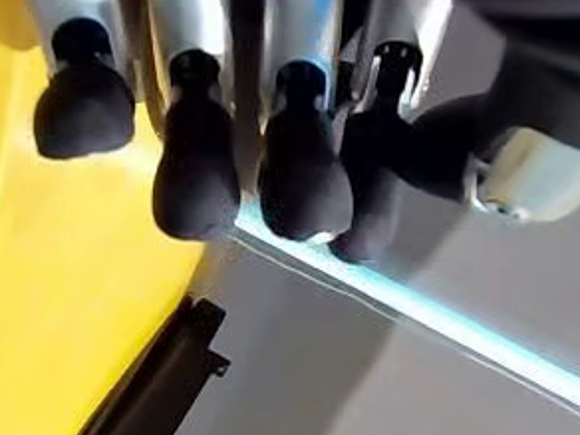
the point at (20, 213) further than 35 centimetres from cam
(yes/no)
No.
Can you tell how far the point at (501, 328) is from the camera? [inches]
Approximately 31.3 inches.
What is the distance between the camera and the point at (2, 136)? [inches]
4.7 inches, roughly.
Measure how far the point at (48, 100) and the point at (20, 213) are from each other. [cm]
~5.3 centimetres
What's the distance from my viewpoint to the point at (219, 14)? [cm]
It's roughly 10.4 centimetres from the lens.
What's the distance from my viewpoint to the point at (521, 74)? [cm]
About 8.3 centimetres from the camera.
